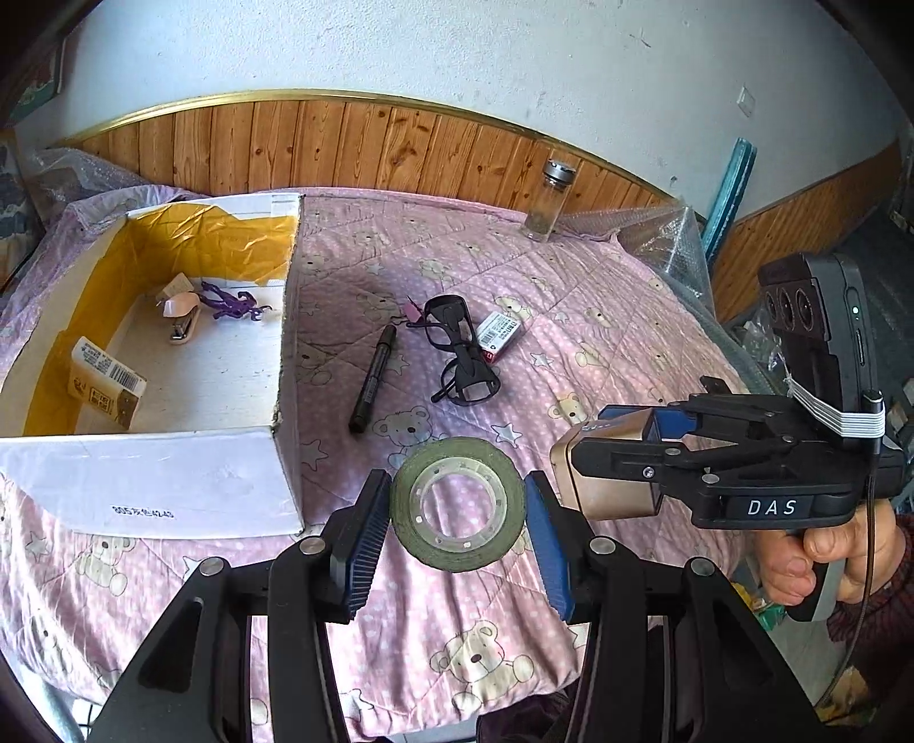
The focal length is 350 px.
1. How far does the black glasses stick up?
It's 3.0 centimetres tall.
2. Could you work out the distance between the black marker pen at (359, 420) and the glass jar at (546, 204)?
That's roughly 63.7 centimetres.
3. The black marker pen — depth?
27.5 centimetres.
